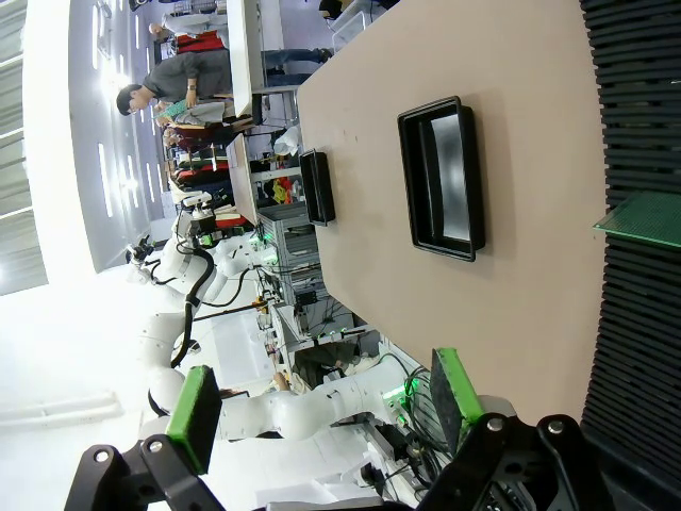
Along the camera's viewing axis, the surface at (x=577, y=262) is 32 cm out.
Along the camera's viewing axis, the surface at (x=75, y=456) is 301 cm out.
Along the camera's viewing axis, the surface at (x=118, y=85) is 454 cm out.
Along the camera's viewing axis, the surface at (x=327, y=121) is 84 cm out.
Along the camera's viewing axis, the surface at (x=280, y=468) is 308 cm out.
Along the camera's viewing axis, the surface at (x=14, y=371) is 313 cm out.
